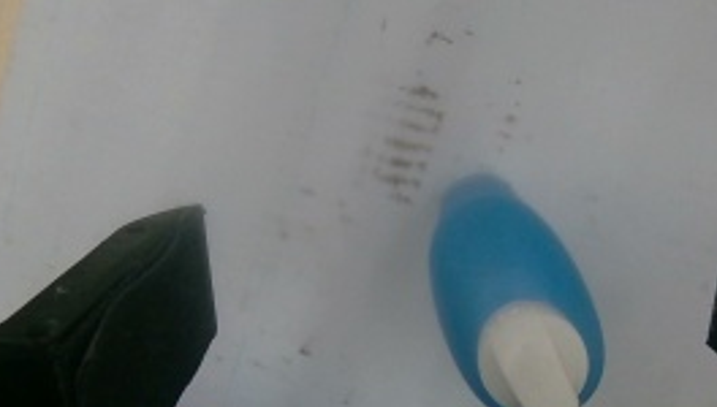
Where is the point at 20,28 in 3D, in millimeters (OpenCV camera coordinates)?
(-218, -114, 395)

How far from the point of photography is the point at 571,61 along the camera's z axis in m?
0.341

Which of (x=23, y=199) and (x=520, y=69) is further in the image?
(x=23, y=199)

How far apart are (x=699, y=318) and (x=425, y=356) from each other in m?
0.169

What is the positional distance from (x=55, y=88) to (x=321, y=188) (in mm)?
187

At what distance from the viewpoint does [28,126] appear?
40.1 centimetres

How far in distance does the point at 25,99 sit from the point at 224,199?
0.485ft

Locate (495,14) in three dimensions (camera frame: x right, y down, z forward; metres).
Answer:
(0.082, -0.113, 0.346)

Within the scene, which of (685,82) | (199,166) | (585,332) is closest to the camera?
(585,332)

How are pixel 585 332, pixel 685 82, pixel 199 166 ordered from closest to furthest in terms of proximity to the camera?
1. pixel 585 332
2. pixel 685 82
3. pixel 199 166

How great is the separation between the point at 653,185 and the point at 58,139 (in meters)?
0.378

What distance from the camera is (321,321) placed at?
1.253 ft

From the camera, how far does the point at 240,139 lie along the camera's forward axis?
378 mm

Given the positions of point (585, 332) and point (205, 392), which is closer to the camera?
point (585, 332)

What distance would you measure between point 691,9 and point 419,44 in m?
0.160

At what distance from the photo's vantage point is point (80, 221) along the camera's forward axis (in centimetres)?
40.3

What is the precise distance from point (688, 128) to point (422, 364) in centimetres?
21.7

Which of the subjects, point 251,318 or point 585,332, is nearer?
point 585,332

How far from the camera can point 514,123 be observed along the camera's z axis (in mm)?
350

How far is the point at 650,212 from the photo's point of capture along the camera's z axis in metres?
0.342

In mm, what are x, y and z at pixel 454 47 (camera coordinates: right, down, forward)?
(59, -94, 351)

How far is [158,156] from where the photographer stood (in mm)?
389

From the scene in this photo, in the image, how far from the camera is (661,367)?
350 millimetres
